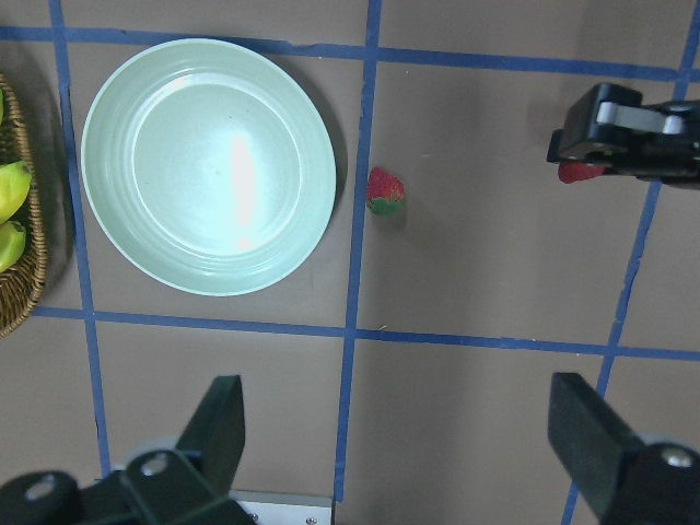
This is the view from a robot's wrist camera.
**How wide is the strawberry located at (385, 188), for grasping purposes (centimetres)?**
I'd estimate 2.9 centimetres.

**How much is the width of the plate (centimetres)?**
19.5 centimetres or so.

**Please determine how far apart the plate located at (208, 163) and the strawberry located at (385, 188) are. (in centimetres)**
approx 14.4 centimetres

